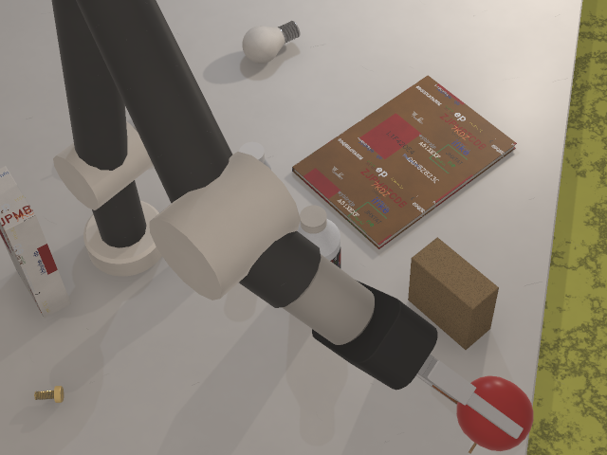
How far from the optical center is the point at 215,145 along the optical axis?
0.78 metres

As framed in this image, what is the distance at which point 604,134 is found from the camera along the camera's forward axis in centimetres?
220.2

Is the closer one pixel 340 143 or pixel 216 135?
pixel 216 135

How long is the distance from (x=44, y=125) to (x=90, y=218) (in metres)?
0.21

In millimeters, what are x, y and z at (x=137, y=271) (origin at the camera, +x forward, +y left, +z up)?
(1298, 202, -54)

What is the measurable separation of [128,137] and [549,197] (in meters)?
0.54

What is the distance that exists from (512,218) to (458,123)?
16.1 centimetres

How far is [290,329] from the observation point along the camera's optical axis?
1.25 m

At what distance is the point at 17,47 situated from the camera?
1547mm

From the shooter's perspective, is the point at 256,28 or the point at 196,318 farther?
the point at 256,28

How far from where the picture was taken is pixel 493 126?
4.633 feet

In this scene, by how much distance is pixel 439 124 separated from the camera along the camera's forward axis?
4.650 feet

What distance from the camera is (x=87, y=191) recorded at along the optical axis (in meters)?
1.17

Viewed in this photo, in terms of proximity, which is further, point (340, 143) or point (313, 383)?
point (340, 143)

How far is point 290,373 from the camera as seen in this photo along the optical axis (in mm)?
1218

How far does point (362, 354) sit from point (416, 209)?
0.55 metres

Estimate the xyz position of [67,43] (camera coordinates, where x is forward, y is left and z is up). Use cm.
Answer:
(97.8, 21.6, 16.9)
